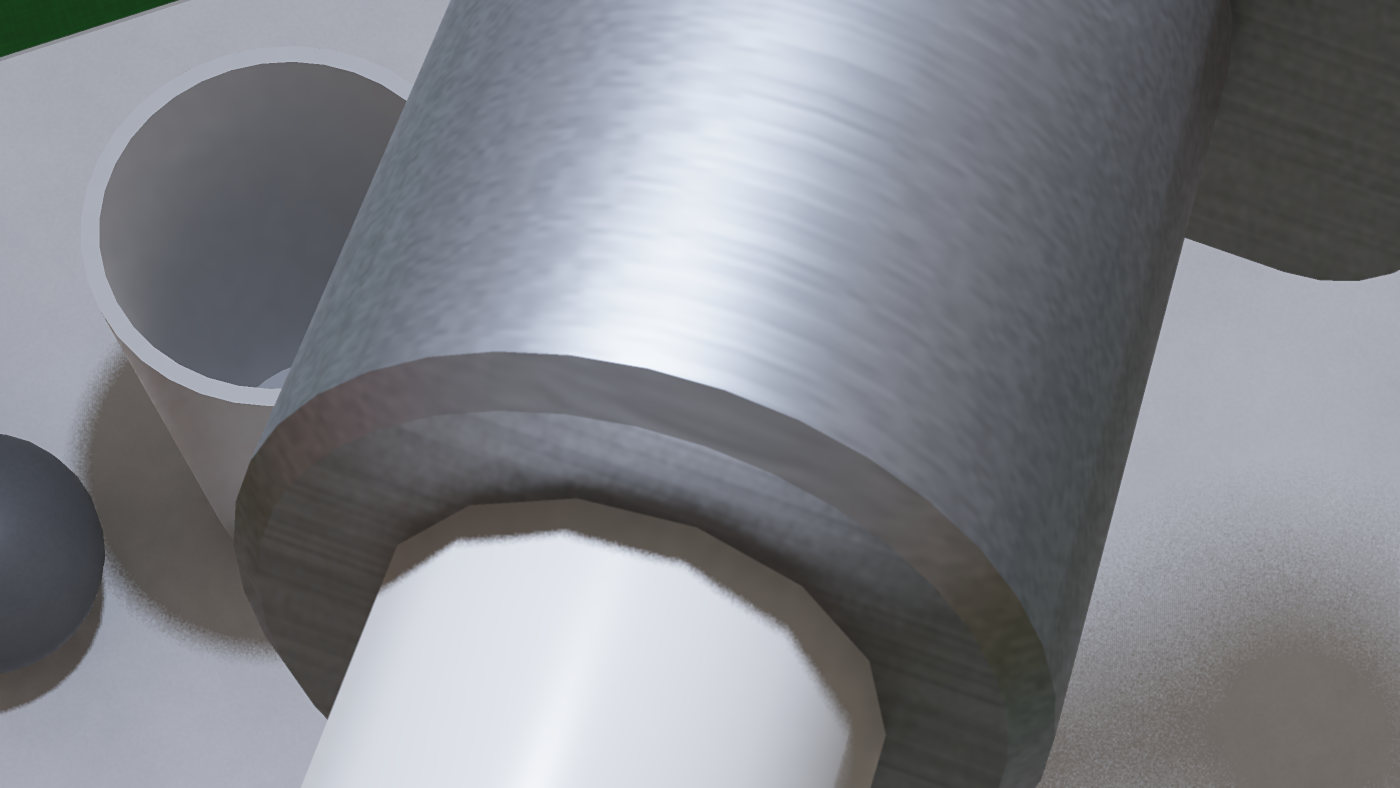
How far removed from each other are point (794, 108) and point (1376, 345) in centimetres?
48.0

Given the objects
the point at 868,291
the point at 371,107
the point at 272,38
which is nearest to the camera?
the point at 868,291

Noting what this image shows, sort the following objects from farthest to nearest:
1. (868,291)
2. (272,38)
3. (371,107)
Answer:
1. (272,38)
2. (371,107)
3. (868,291)

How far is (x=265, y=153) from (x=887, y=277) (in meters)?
0.41

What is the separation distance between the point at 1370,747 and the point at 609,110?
0.46 m

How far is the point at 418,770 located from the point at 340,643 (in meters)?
0.04

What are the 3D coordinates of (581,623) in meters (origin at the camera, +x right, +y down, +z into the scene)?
(-0.008, 0.016, 0.295)

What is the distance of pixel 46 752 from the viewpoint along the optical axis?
2.432 ft

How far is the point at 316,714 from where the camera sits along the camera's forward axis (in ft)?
2.44

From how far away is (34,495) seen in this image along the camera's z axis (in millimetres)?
719

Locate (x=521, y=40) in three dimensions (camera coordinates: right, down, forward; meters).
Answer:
(-0.014, -0.027, 0.322)

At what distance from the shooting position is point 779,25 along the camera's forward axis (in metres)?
0.32

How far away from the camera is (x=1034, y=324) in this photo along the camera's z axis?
31.1 centimetres

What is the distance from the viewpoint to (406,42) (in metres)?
0.80

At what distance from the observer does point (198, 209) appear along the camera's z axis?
711 mm

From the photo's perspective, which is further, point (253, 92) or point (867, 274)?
point (253, 92)

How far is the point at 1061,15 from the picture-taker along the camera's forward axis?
32.6cm

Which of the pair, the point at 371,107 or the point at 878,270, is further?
the point at 371,107

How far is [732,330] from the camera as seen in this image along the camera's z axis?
0.971ft

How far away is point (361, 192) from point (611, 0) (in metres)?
0.40

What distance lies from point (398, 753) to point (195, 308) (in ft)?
1.46

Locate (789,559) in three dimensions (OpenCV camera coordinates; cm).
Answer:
(0.6, 1.2, 30.0)

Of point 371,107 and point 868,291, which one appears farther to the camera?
point 371,107
